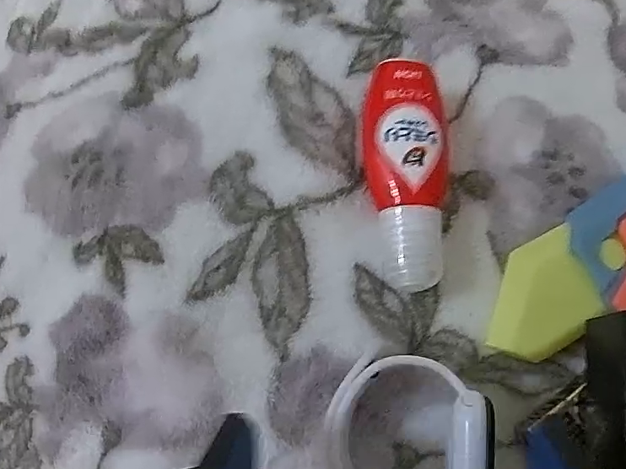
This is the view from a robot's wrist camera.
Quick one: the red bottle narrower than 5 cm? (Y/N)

Y

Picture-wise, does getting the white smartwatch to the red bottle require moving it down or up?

up

